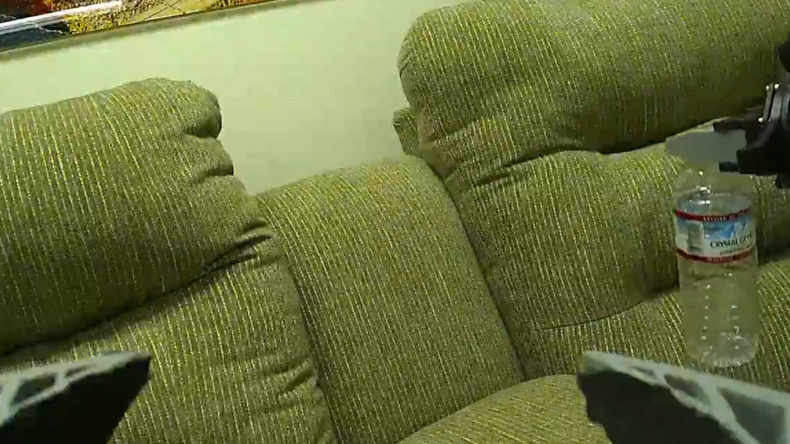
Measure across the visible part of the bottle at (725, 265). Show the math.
True span: about 5.9 cm
Edges: (679, 268), (757, 263)
Apparent span = sqrt((757 - 679)^2 + (268 - 263)^2) = 78 px
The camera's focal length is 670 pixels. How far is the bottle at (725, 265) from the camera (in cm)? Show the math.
Distance = focal length * true span / apparent span = 670 * 5.9 / 78 = 50.7 cm
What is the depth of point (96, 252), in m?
0.68
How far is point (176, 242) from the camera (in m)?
0.71
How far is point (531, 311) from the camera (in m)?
0.89
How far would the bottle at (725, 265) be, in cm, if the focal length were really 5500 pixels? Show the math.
Distance = focal length * true span / apparent span = 5500 * 5.9 / 78 = 416.0 cm
